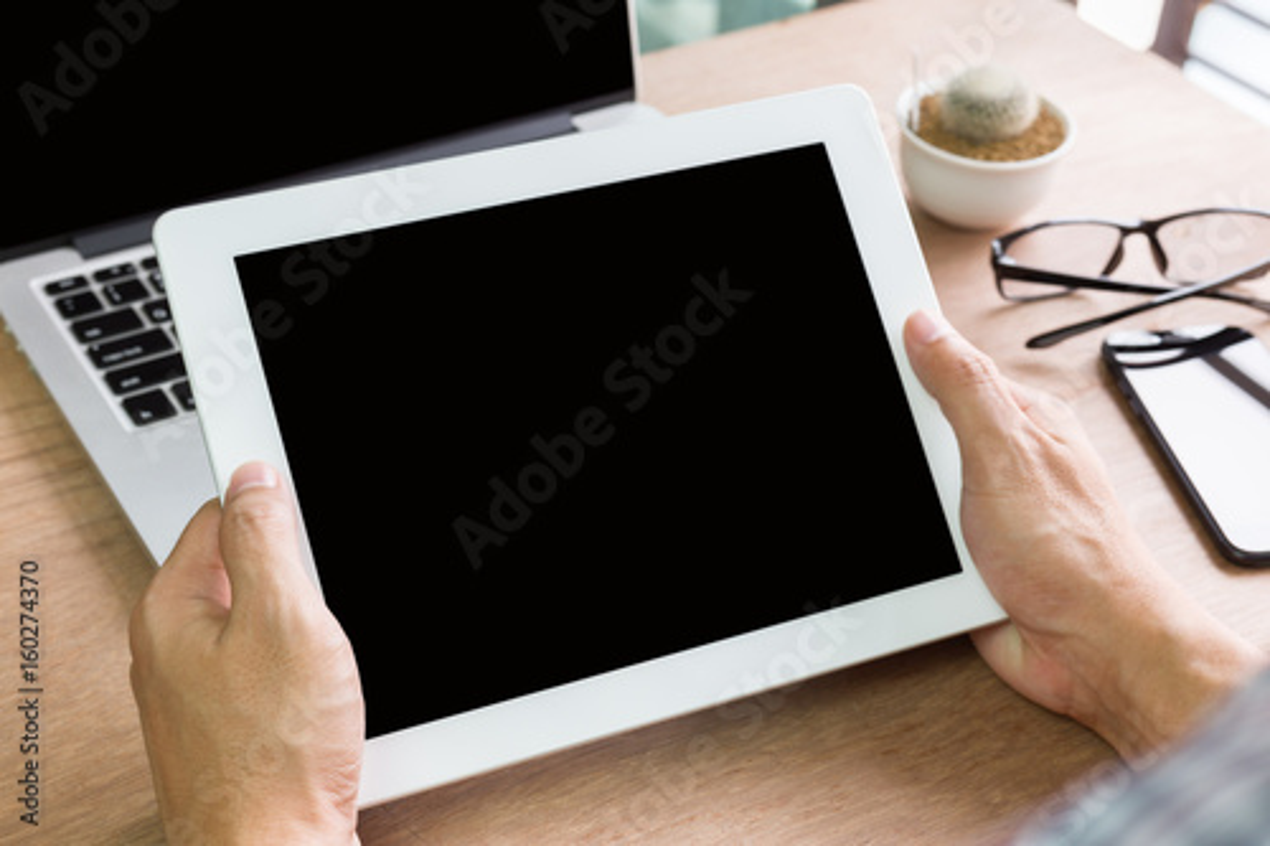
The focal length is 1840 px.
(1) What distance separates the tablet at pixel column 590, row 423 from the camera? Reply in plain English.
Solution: Maybe 63.8cm.
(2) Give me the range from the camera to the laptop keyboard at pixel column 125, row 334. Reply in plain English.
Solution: 74.5cm, roughly.
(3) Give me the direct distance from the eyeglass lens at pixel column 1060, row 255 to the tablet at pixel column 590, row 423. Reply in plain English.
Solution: Approximately 28.5cm.
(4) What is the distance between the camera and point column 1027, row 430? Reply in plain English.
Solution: Roughly 67.0cm.
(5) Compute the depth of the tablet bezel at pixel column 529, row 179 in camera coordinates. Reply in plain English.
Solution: That's 64.8cm.
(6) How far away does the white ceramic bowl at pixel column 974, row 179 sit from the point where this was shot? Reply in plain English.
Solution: That's 80.0cm.
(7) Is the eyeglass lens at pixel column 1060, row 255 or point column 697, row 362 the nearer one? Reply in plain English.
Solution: That's point column 697, row 362.
